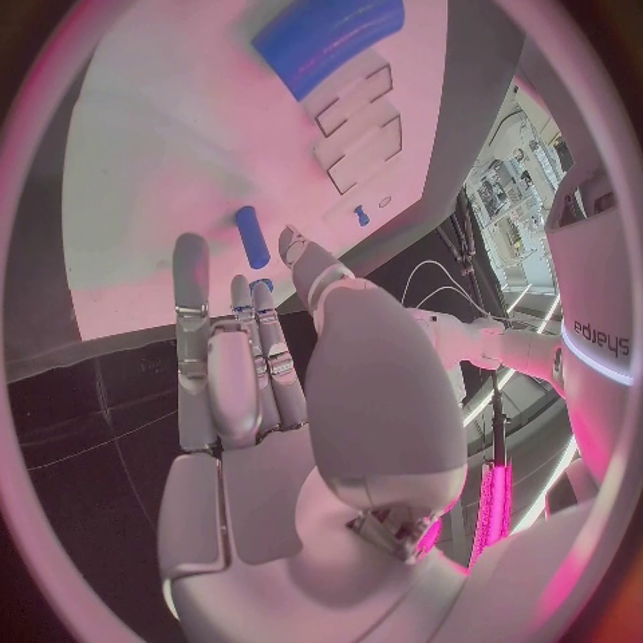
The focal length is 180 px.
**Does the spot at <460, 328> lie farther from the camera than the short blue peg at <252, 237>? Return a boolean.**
True

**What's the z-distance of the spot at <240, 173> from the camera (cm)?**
Approximately 10.4 centimetres.

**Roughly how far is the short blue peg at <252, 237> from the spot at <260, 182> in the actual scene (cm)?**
About 3.6 centimetres.

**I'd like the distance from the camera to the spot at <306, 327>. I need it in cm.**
Depth: 104.4 centimetres.

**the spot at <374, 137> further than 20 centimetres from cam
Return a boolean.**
False

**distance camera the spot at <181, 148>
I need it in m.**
I'd estimate 0.066 metres.

